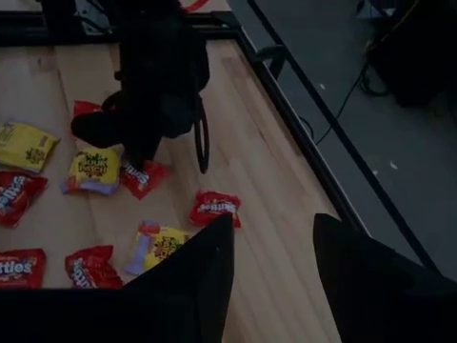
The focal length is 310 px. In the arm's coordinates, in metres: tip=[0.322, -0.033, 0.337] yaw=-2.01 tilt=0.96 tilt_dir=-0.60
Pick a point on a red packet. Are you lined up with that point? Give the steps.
Red packet: at (1, 270)
Going straight down, the gripper lands at: (191, 334)
Gap right in the image: about -0.233 m
Gap up in the image: about 0.058 m
Image right, in the arm's axes = (cos(yaw), sin(yaw)) = (cos(-2.01), sin(-2.01)) = (-0.425, -0.905)
Image up, in the arm's axes = (-sin(yaw), cos(yaw)) = (0.905, -0.425)
Move = gap right * image right + gap up * image up = -0.233 * (-0.425, -0.905) + 0.058 * (0.905, -0.425) = (0.152, 0.186) m
New position = tip + move = (0.322, -0.033) + (0.152, 0.186) = (0.474, 0.153) m
Distance to move = sqrt(0.152^2 + 0.186^2) = 0.240 m
Lined up (within 0.02 m)? 0.240 >= 0.02, so no
